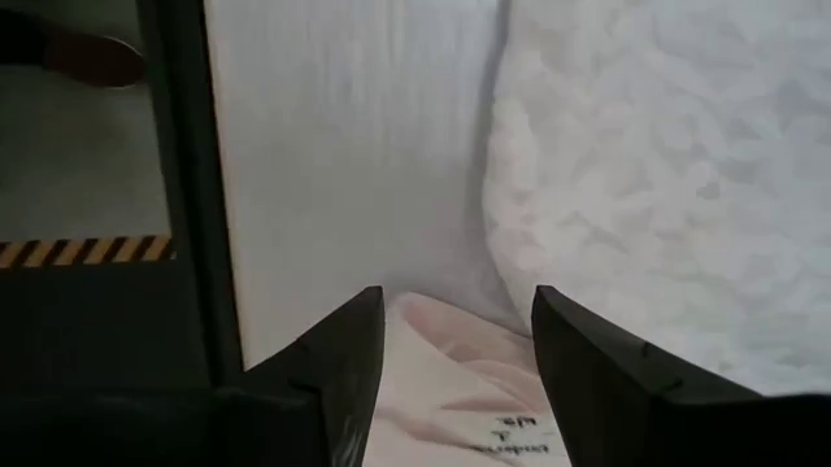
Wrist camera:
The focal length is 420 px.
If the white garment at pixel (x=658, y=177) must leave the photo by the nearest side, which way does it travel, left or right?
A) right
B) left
A
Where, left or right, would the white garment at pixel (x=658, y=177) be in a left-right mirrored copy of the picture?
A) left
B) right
A
